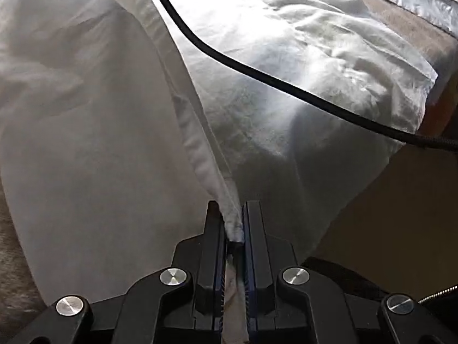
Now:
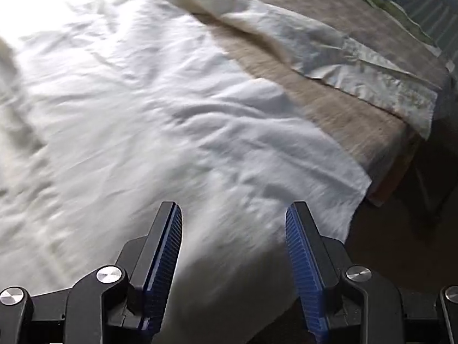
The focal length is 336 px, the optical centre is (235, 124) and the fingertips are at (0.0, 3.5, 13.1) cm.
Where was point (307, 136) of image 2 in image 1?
[382, 30]
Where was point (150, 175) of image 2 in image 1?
[260, 40]
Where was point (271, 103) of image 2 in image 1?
[349, 4]
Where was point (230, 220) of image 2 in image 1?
[332, 79]
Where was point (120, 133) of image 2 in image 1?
[225, 13]
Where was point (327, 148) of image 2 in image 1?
[400, 42]
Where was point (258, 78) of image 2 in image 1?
out of view
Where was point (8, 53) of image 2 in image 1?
out of view
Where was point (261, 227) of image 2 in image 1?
[357, 89]
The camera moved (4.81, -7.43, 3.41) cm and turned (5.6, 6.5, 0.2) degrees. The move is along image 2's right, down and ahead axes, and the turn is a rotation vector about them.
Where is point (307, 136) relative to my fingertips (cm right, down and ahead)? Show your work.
In image 1: (382, 30)
Lens distortion: too large to triangulate
Depth by eye ≈ 29.4 cm
Right of the camera = (x − centre x) × depth / focal length = (307 − 235) × 29.4 / 336 = 6.3 cm
Down from the camera = (y − centre y) × depth / focal length = (136 − 124) × 29.4 / 336 = 1.0 cm
Offset = (right, down, depth) − fingertips = (6.3, 1.0, 29.4) − (0.0, 3.5, 13.1) = (6.3, -2.5, 16.3) cm
If I closed now, would that point be between the fingertips? no
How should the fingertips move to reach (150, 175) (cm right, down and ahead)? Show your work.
In image 1: (260, 40)
Lens distortion: small
Corrected for the turn = (260, 40) rotated by (-5.6, -6.5, -0.2) degrees = (221, 74)
Shift in y = 74 − 175 = -101 px
Pixels from centre = 74 − 124 = -50 px
Depth = (focal length × move down − pixels from centre × move ahead) / shift = (336 × (-7.43) − (-50) × 3.41) / (-101) = (-2496.48 − (-170.5)) / (-101) = -2325.98 / (-101) = 23.0 cm
Right of the camera ≈ -6.0 cm
Down from the camera ≈ 3.6 cm
Offset = (right, down, depth) − fingertips = (-6.0, 3.6, 23.0) − (0.0, 3.5, 13.1) = (-6.0, 0.1, 9.9) cm
If I closed now, would that point be between the fingertips? no
